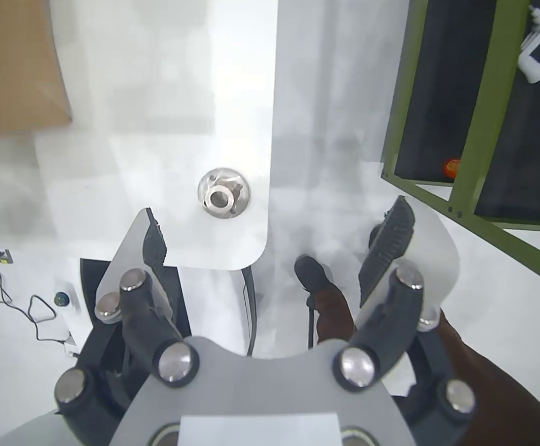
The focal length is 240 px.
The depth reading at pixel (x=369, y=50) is 27 in.
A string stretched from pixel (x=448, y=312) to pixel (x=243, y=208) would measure 50 in.
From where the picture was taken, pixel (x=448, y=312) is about 43 in away.
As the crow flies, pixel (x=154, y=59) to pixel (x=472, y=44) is 32 in.
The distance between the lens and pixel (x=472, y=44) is 22 in.
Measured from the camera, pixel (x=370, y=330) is 3 in away.
